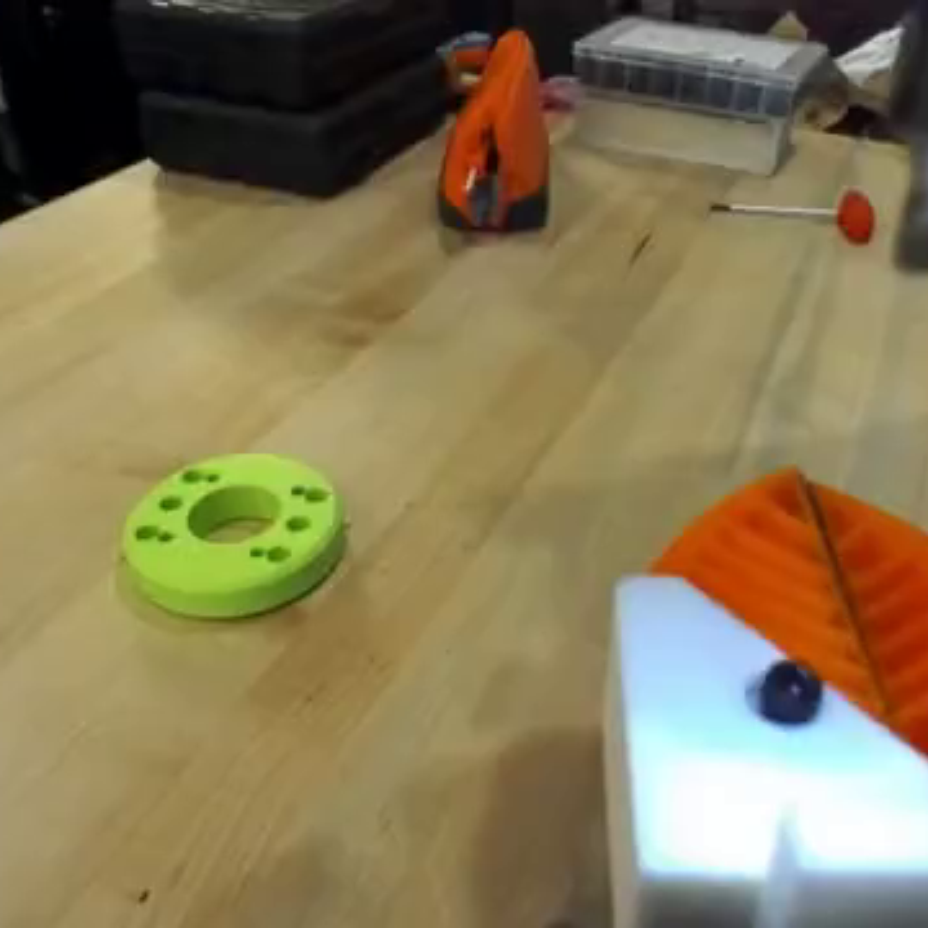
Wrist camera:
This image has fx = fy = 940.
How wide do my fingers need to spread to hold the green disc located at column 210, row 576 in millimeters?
87

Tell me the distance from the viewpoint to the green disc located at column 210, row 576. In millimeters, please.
371

